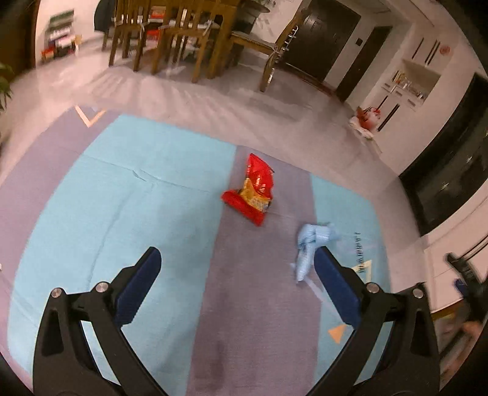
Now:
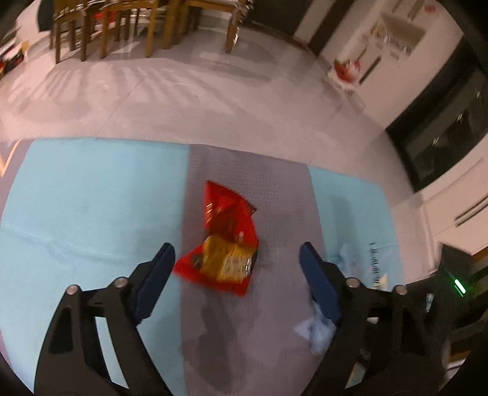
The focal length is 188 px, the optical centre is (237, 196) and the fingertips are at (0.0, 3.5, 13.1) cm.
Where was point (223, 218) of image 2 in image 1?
[254, 176]
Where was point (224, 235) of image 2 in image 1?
[254, 185]
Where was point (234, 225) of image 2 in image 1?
[261, 180]
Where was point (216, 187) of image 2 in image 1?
[254, 156]
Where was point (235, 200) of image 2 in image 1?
[263, 167]
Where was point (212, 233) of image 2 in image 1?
[248, 177]
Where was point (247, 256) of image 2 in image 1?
[265, 201]
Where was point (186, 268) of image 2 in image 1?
[231, 193]
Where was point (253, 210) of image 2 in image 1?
[272, 175]
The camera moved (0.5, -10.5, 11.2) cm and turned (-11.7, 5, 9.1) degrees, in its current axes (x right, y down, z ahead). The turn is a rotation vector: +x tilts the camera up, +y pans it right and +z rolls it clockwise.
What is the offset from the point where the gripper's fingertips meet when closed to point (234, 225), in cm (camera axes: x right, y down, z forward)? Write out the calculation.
Match in image 1: (261, 180)
Lens distortion: small
With the camera's turn undone = (261, 180) rotated by (11.7, -5, -9.1) degrees = (239, 138)
Disparity in y = 138 - 225 = -87 px
Pixels from centre = 138 - 196 = -58 px
Depth = (focal length * move down - pixels from centre * move ahead) / disparity = (188 * (-10.5) - (-58) * 11.2) / (-87) = (-1974 - (-649.6)) / (-87) = -1324.4 / (-87) = 15.2 cm
Right of the camera = (x - centre x) * depth / focal length = (234 - 237) * 15.2 / 188 = -0.2 cm
Down from the camera = (y - centre y) * depth / focal length = (225 - 196) * 15.2 / 188 = 2.3 cm
From the fingertips = (right, down, depth) - fingertips = (-0.2, 2.3, 15.2) - (0.0, 3.5, 13.1) = (-0.2, -1.2, 2.1) cm
Would the fingertips close on that exact spot? no
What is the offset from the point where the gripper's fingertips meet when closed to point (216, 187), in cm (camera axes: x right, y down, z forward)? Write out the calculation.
Match in image 1: (254, 156)
Lens distortion: small
With the camera's turn undone = (254, 156) rotated by (11.7, -5, -9.1) degrees = (228, 113)
Disparity in y = 113 - 187 = -74 px
Pixels from centre = 113 - 196 = -83 px
Depth = (focal length * move down - pixels from centre * move ahead) / disparity = (188 * (-10.5) - (-83) * 11.2) / (-74) = (-1974 - (-929.6)) / (-74) = -1044.4 / (-74) = 14.1 cm
Right of the camera = (x - centre x) * depth / focal length = (216 - 237) * 14.1 / 188 = -1.6 cm
Down from the camera = (y - centre y) * depth / focal length = (187 - 196) * 14.1 / 188 = -0.7 cm
From the fingertips = (right, down, depth) - fingertips = (-1.6, -0.7, 14.1) - (0.0, 3.5, 13.1) = (-1.6, -4.2, 1.0) cm
Would the fingertips close on that exact spot? no
